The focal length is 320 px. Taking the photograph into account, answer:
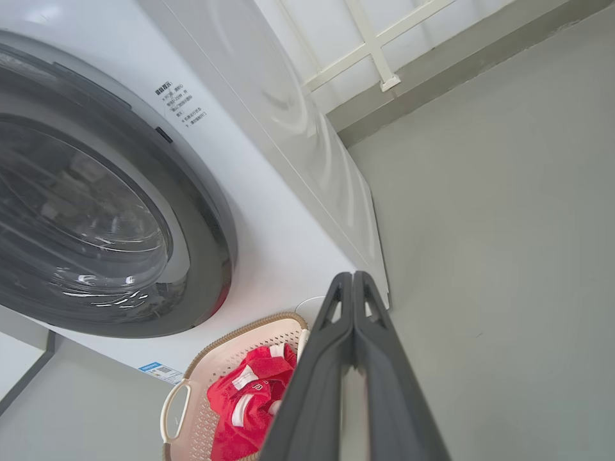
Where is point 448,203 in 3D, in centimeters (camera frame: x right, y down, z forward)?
(32.4, -6.4, 70.5)

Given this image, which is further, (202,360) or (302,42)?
(302,42)

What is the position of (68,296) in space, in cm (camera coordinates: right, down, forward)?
(-41.0, 11.5, 56.9)

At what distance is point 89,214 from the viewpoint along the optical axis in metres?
0.505

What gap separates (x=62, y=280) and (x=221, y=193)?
365 millimetres

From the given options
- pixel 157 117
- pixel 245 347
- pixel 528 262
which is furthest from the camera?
pixel 245 347

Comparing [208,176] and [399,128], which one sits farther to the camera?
[399,128]

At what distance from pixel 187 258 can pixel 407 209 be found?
0.532 meters

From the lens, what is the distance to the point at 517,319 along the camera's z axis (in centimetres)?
44.2

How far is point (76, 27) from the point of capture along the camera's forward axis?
32.1 centimetres

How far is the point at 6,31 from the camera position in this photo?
0.324 m

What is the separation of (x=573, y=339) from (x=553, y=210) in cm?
25.5

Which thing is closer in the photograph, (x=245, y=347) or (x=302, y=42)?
(x=245, y=347)

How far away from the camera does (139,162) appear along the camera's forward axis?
14.11 inches

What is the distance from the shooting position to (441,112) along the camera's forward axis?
100.0cm

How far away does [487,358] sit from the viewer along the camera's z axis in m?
0.432

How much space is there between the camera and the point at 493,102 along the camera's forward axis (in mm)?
867

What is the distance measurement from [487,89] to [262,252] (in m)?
0.889

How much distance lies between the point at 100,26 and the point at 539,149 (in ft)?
2.527

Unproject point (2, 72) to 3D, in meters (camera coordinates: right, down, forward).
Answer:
(-0.270, -0.140, 0.303)

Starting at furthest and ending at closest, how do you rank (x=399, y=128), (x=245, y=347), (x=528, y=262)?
(x=399, y=128) > (x=245, y=347) > (x=528, y=262)

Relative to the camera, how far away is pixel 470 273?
1.792ft

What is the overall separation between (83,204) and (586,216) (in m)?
0.796
